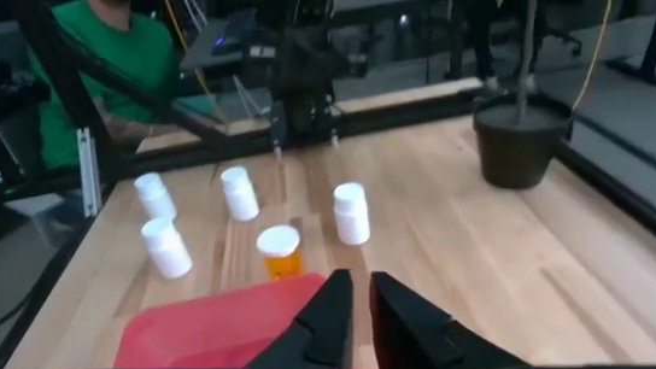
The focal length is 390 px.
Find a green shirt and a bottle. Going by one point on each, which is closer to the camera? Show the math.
Green shirt: pixel (138, 50), depth ~ 146.2 cm
Bottle: pixel (352, 223), depth ~ 47.2 cm
Depths: 47.2 < 146.2
Closer: bottle
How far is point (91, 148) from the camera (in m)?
0.687
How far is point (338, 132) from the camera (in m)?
0.759
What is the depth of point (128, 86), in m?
0.669
